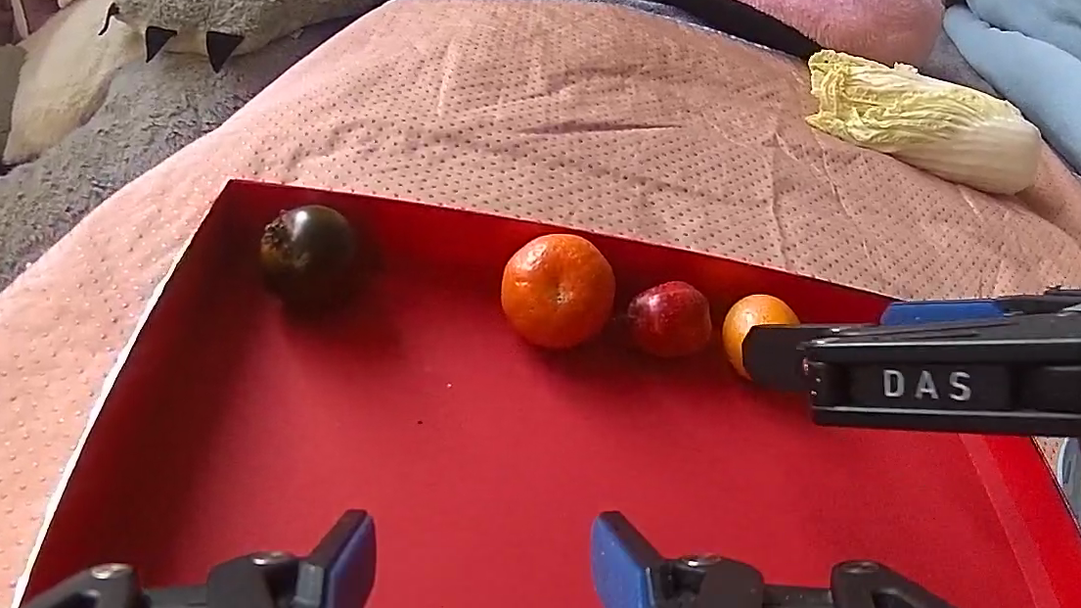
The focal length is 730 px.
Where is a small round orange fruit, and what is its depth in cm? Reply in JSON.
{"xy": [556, 294], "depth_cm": 25.0}
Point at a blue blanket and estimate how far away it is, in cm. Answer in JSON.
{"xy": [1071, 37], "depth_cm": 66.1}
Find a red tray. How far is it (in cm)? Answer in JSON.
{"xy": [240, 426], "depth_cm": 21.7}
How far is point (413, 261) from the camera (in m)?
0.278
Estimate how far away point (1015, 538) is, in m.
0.236
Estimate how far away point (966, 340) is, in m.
0.134
